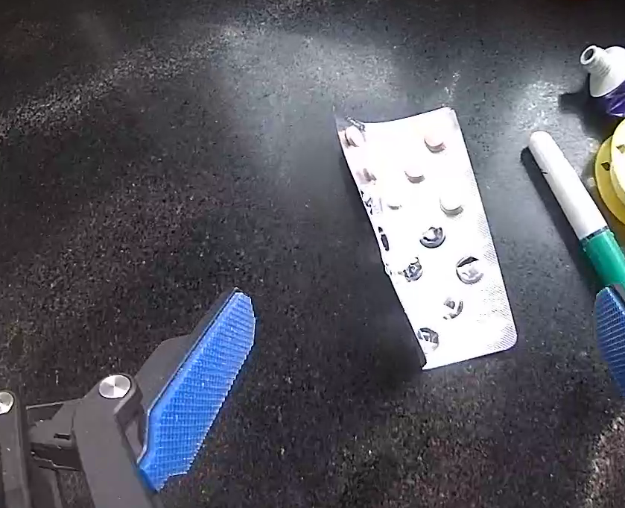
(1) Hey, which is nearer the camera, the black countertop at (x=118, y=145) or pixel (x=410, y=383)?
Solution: pixel (x=410, y=383)
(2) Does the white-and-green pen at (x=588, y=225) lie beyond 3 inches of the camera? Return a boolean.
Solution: True
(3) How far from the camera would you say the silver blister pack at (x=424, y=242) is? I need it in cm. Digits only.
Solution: 18.3
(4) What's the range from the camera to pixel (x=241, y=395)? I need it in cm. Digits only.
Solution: 17.9
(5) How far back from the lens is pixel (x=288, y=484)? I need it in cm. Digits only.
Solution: 16.8
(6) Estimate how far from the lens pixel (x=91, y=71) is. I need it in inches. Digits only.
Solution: 9.2
